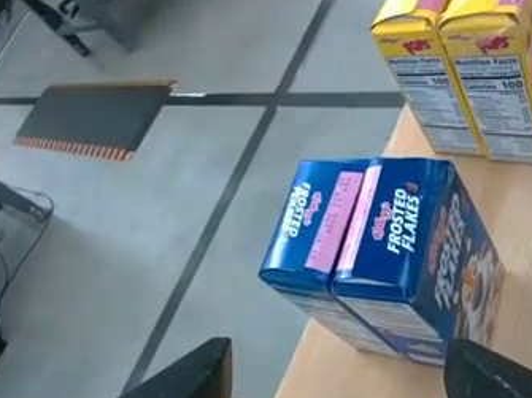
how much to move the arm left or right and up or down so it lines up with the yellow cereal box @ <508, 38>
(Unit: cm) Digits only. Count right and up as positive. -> 9.4, 7.9
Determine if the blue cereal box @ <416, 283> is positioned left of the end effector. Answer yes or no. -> No
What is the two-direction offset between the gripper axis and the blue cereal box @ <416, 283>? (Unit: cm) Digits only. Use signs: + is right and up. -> 3.9, -2.2
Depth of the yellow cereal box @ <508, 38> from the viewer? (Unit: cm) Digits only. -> 25.4
